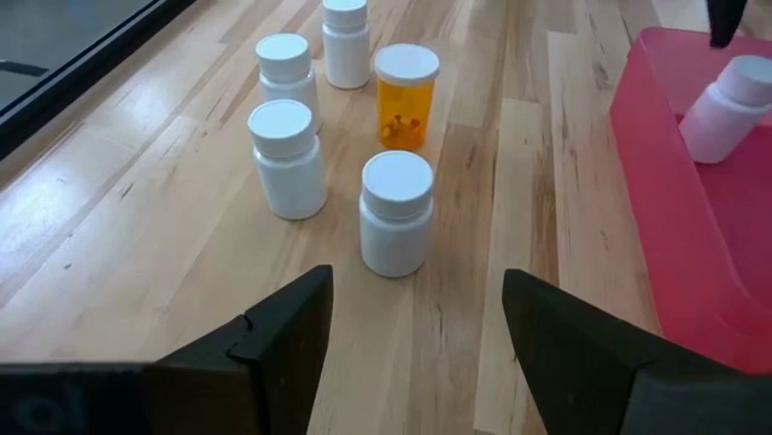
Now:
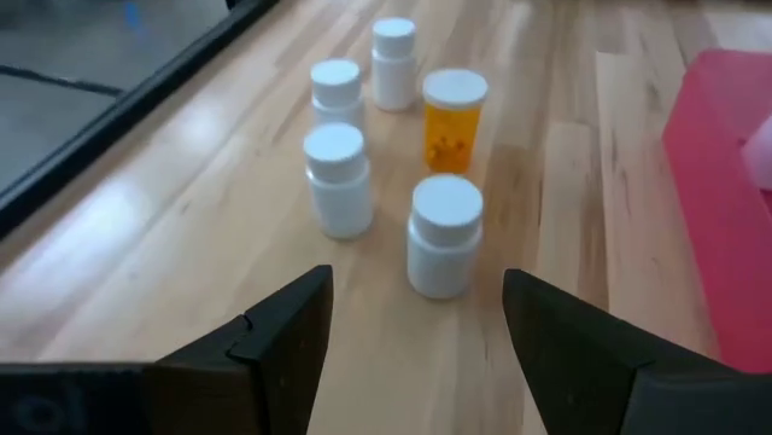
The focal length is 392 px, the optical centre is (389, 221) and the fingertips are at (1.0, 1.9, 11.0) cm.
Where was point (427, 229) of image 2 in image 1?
[379, 206]
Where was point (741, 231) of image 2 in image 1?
[679, 202]
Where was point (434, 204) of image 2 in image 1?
[385, 181]
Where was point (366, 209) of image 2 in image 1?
[318, 188]
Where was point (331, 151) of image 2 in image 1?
[278, 129]
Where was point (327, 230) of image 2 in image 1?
[278, 210]
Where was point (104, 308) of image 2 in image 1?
[36, 301]
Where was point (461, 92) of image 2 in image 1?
[412, 67]
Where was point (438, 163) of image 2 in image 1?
[392, 141]
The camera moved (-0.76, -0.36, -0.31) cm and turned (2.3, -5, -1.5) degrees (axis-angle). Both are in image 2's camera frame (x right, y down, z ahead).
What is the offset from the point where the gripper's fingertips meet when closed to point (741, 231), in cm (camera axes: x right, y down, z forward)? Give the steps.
In image 1: (679, 202)
Lens distortion: small
Corrected for the turn = (679, 202) rotated by (-2.3, 5, 1.5) degrees = (736, 226)
Disparity in x = 736 - 741 = -5 px, too small to triangulate
Depth ~ 20.9 cm
Right of the camera ~ 19.0 cm
Down from the camera ~ 0.5 cm
From the fingertips = (right, down, depth) - fingertips = (19.0, 0.5, 20.9) - (1.0, 1.9, 11.0) = (18.0, -1.4, 9.9) cm
Would closing now pinch that exact spot? no
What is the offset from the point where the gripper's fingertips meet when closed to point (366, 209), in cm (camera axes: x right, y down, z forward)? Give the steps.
In image 1: (318, 188)
Lens distortion: small
Corrected for the turn = (318, 188) rotated by (-2.3, 5, 1.5) degrees = (354, 203)
Disparity in x = 354 - 366 = -12 px
Pixels from centre = 354 - 389 = -35 px
Depth = (focal length * move right - pixels from centre * move ahead) / disparity = (392 * (-0.76) - (-35) * (-0.31)) / (-12) = (-297.92 - 10.85) / (-12) = -308.77 / (-12) = 25.7 cm
Right of the camera = (x - centre x) * depth / focal length = (366 - 389) * 25.7 / 392 = -1.5 cm
Down from the camera = (y - centre y) * depth / focal length = (209 - 221) * 25.7 / 392 = -0.8 cm
From the fingertips = (right, down, depth) - fingertips = (-1.5, -0.8, 25.7) - (1.0, 1.9, 11.0) = (-2.5, -2.7, 14.7) cm
Would closing now pinch that exact spot? no
